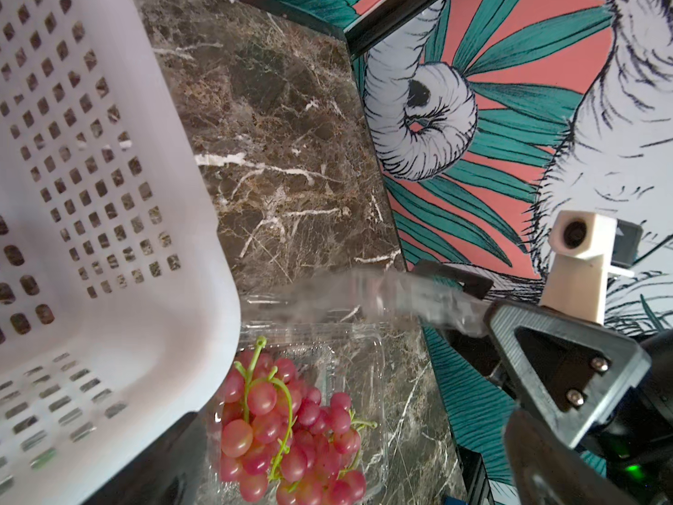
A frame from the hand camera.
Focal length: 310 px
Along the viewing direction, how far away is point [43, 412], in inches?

Around 4.9 inches.

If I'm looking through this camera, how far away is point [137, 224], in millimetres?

151 millimetres, roughly.

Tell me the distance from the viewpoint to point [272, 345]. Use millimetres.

Point [272, 345] sits about 281 millimetres away.

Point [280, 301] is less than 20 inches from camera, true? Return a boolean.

true

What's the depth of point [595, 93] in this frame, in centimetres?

About 35.0 centimetres.

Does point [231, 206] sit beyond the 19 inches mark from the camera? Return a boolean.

false

